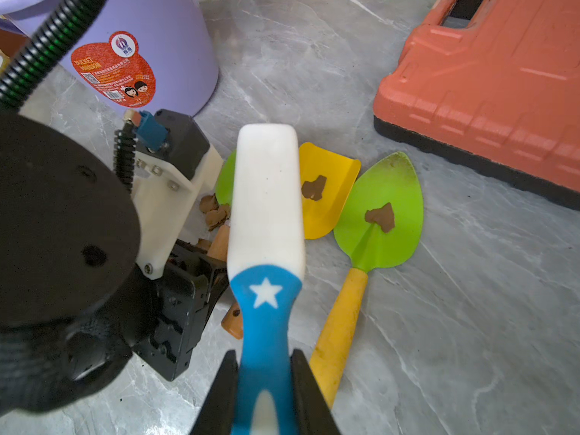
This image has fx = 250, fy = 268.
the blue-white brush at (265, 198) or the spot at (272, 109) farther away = spot at (272, 109)
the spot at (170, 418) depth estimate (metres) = 0.213
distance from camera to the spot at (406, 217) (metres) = 0.243
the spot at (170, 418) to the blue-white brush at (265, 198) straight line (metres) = 0.218
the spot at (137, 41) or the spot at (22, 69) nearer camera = spot at (22, 69)
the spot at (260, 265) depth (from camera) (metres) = 0.104
